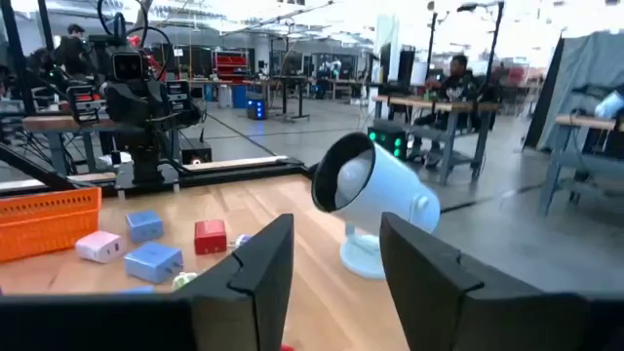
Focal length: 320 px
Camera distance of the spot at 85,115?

~0.49 metres

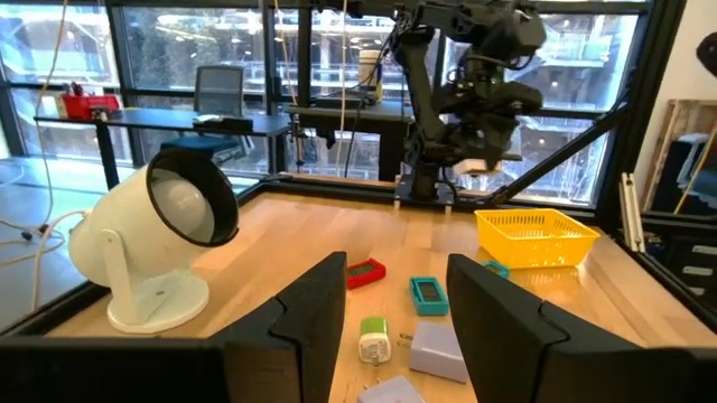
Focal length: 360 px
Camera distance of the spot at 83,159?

~3.60 metres

